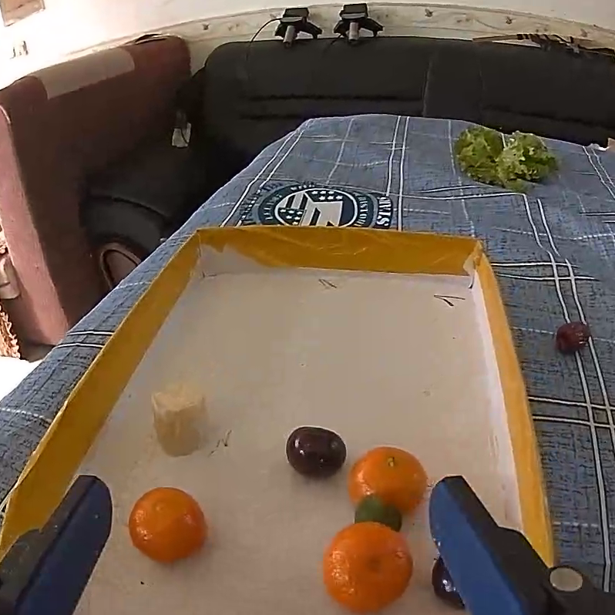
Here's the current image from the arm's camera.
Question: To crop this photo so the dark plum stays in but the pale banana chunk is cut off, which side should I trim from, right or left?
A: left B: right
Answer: A

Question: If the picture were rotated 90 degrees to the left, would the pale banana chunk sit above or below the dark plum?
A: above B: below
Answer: B

